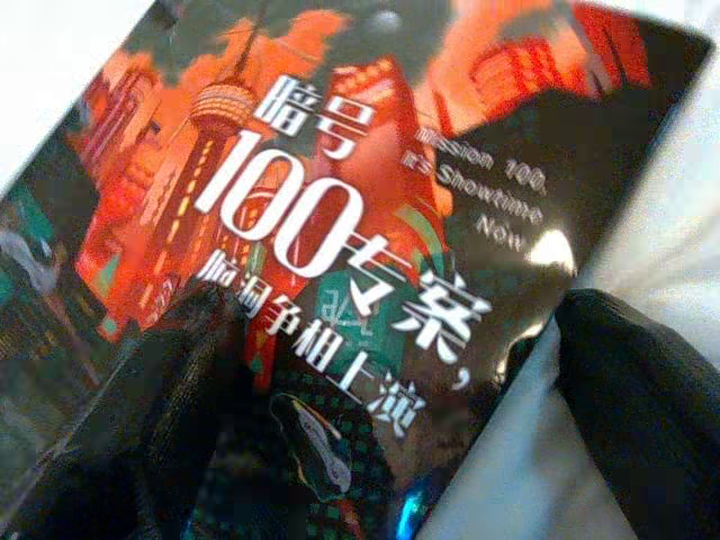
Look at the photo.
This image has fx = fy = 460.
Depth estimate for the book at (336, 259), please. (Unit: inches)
3.9 inches.
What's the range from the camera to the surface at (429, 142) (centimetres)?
9.9 centimetres.
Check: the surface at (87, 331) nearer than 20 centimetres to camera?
Yes.
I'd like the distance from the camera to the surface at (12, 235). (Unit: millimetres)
128 millimetres.
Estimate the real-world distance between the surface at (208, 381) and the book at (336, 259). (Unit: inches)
1.4 inches.
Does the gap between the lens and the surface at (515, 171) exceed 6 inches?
No.
